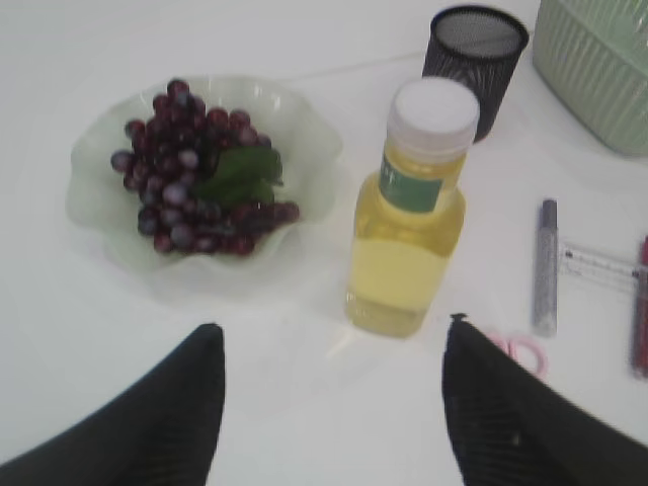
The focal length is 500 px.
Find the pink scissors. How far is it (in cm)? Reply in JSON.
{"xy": [509, 343], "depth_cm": 36.9}
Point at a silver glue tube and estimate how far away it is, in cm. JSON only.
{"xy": [545, 291], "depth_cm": 38.6}
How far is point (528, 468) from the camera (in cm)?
7.4
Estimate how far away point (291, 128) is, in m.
0.445
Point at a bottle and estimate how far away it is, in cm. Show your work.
Position in the image: (410, 208)
Opposite edges: (359, 192), (462, 218)
Span in the image = sqrt((462 - 359)**2 + (218 - 192)**2) = 106 px
Actual span ~ 5.7 cm
Depth = focal length * actual span / span in the image = 500 * 5.7 / 106 = 26.9 cm
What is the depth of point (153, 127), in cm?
38.3
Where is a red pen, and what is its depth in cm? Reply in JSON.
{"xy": [640, 359], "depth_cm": 35.9}
